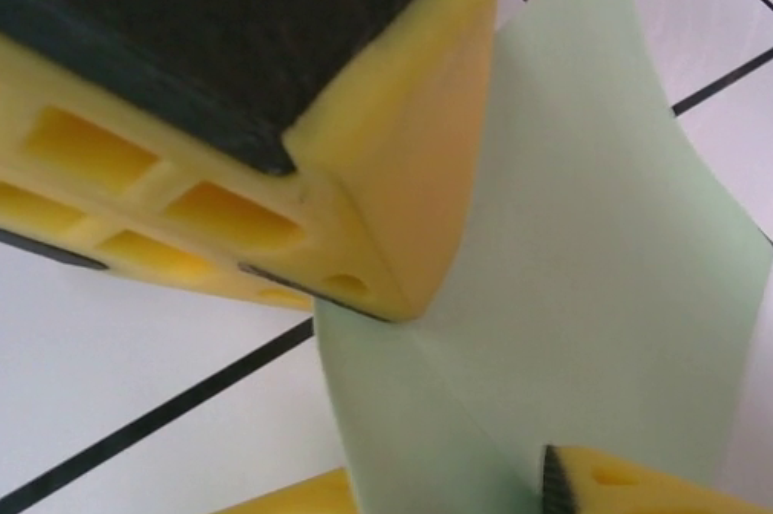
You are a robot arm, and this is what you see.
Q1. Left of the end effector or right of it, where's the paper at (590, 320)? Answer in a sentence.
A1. To grasp the paper at (590, 320), the jaws have to slide right.

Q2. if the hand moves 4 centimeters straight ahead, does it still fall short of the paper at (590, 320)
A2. Yes.

